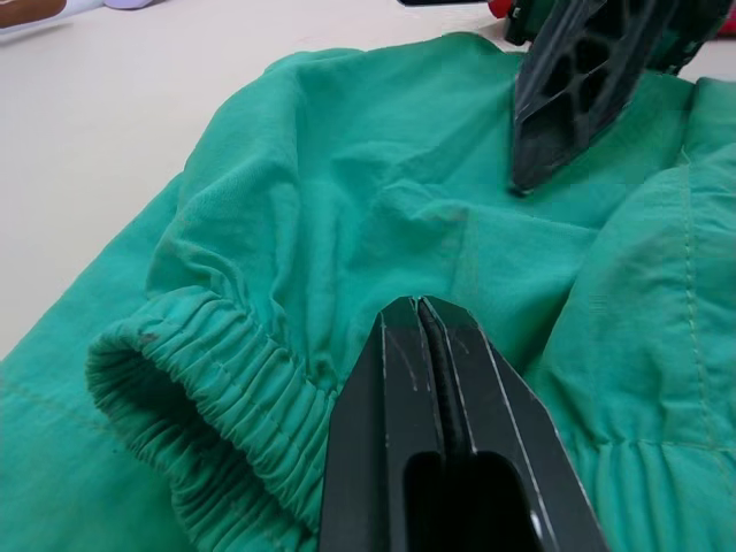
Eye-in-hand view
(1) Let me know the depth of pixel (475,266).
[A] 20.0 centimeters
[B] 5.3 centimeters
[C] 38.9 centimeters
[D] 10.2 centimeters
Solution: D
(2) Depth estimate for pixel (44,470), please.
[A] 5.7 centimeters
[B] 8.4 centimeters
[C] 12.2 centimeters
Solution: B
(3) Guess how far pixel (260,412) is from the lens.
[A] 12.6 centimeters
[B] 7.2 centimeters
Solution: B
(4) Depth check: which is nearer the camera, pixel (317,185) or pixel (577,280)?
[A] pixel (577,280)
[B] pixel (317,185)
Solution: A
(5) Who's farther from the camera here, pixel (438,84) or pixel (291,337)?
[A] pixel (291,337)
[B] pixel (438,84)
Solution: B
